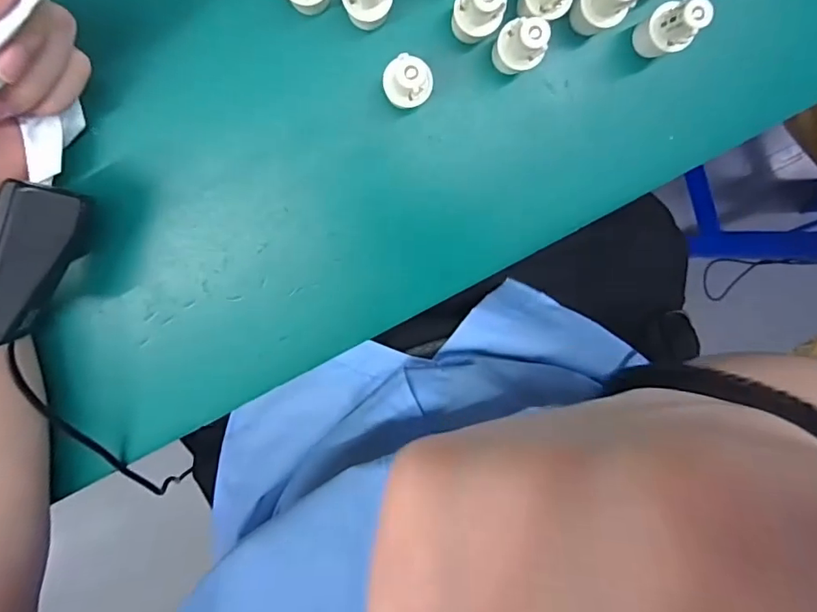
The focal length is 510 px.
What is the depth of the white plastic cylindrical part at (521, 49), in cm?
24.9
